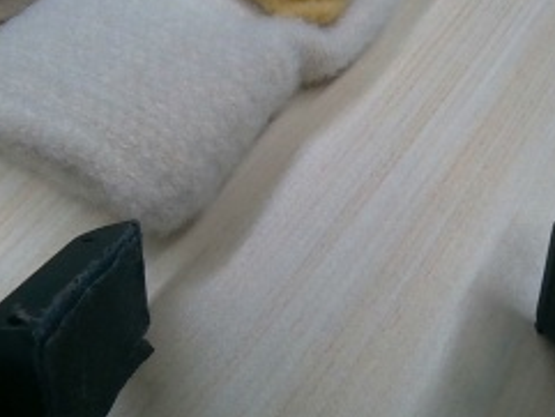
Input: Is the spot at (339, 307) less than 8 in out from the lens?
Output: yep
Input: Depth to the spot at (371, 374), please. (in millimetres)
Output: approximately 98 mm
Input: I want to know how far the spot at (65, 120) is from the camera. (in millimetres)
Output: approximately 102 mm
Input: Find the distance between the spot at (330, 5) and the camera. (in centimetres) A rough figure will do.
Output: approximately 12 cm
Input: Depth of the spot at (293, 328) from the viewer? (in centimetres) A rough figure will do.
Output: approximately 10 cm
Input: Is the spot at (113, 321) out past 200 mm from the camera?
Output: nope
